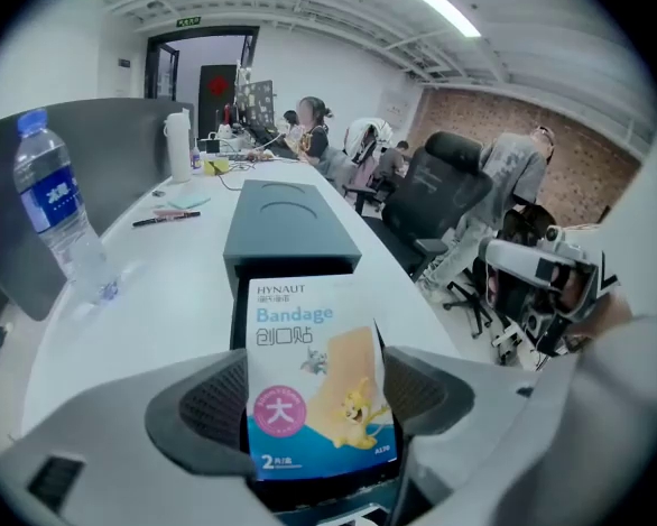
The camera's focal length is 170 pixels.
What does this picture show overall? A gripper's jaws are around a small printed package over a white office desk, with people and chairs in the background.
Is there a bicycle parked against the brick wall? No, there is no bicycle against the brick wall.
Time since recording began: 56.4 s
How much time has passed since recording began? 56.4 s
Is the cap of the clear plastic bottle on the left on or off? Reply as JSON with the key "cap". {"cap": "on"}
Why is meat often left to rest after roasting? Resting lets the juices settle back through the meat so that fewer run out when it is carved.
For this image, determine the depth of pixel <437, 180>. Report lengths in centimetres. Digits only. 81.6
